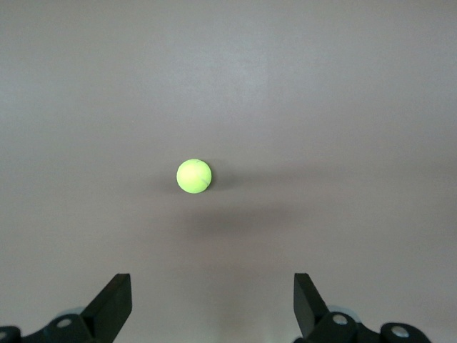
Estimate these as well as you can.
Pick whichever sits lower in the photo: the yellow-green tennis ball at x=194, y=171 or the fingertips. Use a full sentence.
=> In the photo, the fingertips appear lower than the yellow-green tennis ball at x=194, y=171.
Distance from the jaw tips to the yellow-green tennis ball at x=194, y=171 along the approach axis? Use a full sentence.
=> Only counting the approach direction, the yellow-green tennis ball at x=194, y=171 is forward of the fingertip plane by 34.5 cm.
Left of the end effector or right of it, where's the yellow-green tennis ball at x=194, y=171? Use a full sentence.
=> From the hand's current position, the yellow-green tennis ball at x=194, y=171 is to the left.
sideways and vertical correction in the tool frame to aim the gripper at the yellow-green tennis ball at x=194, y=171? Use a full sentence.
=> To center the yellow-green tennis ball at x=194, y=171 on the tool axis, the gripper moves 5.6 cm to the left and 3.7 cm up.
